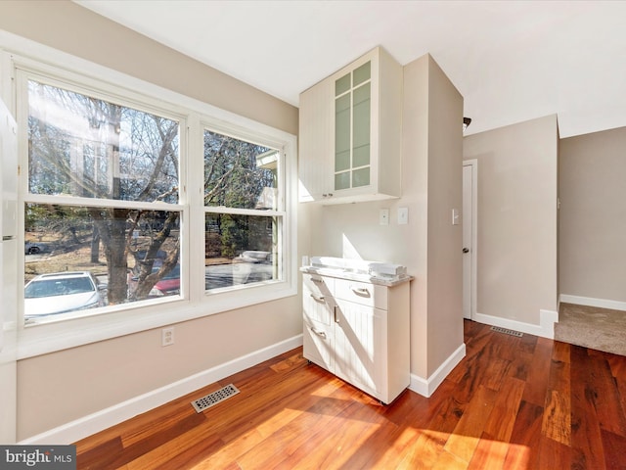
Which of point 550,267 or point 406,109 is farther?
point 550,267

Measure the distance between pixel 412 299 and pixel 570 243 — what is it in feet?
11.9

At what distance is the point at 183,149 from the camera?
2012 mm

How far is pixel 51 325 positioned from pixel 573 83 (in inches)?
168

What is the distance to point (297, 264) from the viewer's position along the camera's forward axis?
108 inches

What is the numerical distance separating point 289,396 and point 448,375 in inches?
51.7

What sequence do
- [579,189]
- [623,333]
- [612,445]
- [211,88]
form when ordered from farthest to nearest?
[579,189] → [623,333] → [211,88] → [612,445]

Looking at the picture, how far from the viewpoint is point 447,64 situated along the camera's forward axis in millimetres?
2029

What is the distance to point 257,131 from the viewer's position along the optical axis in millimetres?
2408

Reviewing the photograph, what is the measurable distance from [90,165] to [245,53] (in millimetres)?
1307

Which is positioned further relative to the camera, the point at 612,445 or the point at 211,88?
the point at 211,88

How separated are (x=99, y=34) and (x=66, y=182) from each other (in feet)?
3.03

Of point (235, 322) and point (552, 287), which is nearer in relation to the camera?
point (235, 322)

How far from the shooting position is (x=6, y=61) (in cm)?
135

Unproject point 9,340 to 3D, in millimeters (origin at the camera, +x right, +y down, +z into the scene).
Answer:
(-1433, 496, 1249)

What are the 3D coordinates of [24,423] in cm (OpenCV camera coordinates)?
(-150, 98, 138)

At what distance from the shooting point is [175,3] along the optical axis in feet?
5.08

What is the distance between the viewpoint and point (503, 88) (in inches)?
92.7

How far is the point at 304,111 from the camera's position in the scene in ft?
8.05

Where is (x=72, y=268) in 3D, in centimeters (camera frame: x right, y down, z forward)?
(-144, 20, 159)

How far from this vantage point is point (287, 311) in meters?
2.64

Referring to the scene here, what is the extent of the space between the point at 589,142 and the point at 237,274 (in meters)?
5.05

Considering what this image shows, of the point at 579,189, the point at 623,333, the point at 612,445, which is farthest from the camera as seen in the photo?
the point at 579,189
